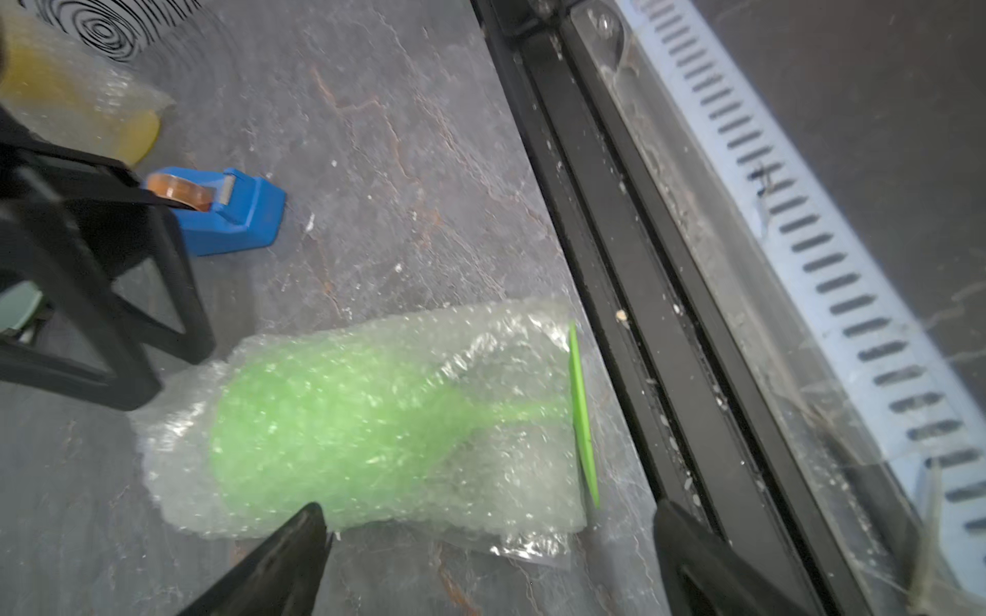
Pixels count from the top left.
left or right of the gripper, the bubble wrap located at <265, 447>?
left
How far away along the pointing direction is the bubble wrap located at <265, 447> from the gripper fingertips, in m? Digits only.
0.050
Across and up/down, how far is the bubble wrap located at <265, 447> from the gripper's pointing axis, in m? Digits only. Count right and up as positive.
(-0.101, -0.033)
